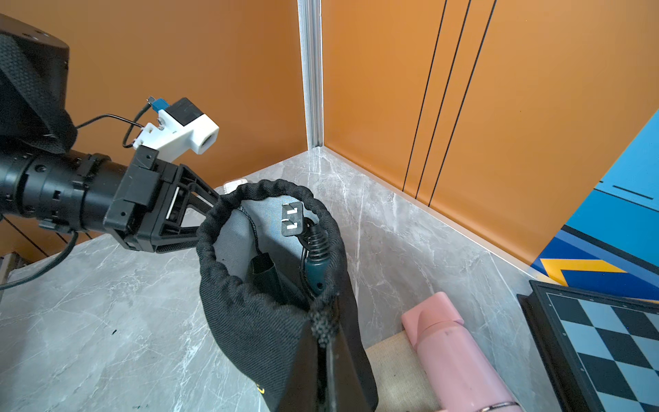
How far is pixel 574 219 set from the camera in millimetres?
347

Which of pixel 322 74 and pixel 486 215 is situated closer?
pixel 486 215

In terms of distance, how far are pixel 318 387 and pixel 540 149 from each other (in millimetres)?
450

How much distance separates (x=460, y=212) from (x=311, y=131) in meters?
0.479

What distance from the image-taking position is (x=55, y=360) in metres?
0.306

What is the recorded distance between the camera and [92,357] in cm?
30.8

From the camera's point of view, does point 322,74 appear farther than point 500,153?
Yes

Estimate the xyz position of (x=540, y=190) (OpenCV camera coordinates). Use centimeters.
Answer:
(34.7, -1.5, 36.6)

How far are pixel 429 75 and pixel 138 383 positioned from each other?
2.048ft

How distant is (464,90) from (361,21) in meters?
0.266

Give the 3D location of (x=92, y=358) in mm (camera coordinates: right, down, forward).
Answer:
(-305, 196, 307)

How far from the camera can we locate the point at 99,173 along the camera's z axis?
0.590 feet

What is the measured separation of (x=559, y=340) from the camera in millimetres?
274

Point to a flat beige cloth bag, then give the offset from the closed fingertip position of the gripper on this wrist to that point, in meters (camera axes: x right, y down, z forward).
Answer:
(392, 364), offset (0.088, 0.141, 0.196)

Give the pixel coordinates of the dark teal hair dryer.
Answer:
(314, 275)

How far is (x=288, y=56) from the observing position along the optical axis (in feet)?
1.997

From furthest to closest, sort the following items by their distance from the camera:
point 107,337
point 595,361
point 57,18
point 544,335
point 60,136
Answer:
point 57,18
point 107,337
point 544,335
point 595,361
point 60,136

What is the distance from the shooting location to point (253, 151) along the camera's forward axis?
0.672m

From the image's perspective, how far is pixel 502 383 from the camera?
0.225 meters
